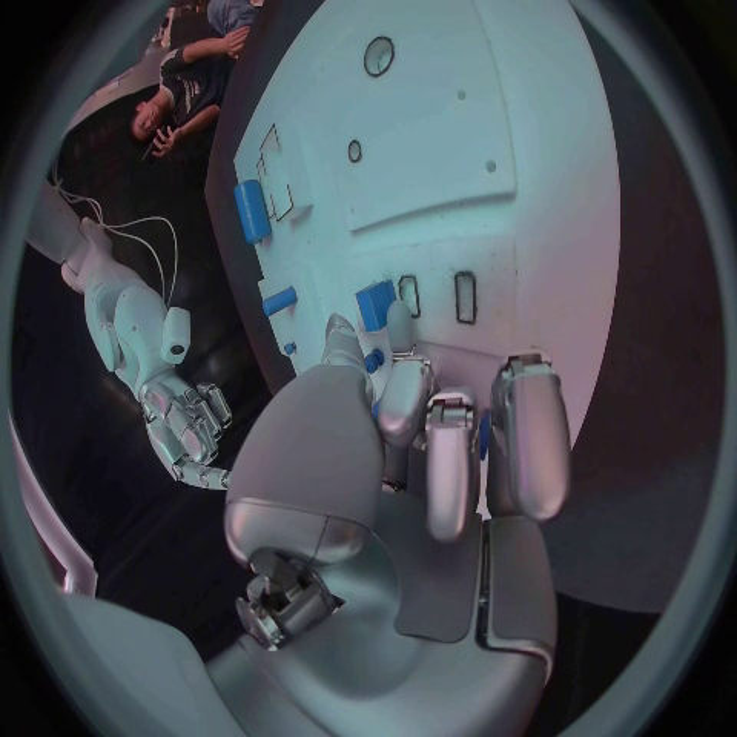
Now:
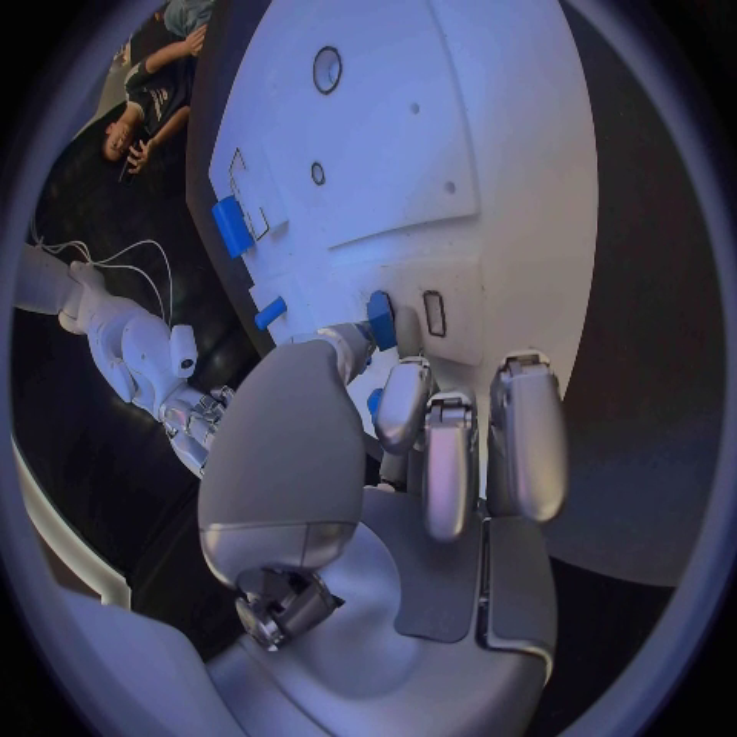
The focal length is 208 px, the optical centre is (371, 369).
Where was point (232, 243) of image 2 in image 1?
[249, 225]
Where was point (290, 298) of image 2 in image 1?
[302, 289]
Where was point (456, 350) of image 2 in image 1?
[484, 340]
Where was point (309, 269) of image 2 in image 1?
[327, 257]
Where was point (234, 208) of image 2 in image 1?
[256, 191]
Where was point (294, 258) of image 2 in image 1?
[312, 246]
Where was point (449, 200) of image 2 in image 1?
[488, 178]
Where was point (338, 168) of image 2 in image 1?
[377, 145]
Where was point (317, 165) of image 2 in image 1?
[355, 142]
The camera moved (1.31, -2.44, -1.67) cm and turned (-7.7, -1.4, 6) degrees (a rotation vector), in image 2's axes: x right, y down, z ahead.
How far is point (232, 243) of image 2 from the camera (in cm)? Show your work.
Same point in image 1: (249, 225)
Lens distortion: too large to triangulate
Estimated depth ≈ 19.9 cm
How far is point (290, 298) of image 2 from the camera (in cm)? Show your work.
Same point in image 1: (302, 289)
Lens distortion: too large to triangulate
Estimated depth ≈ 21.2 cm
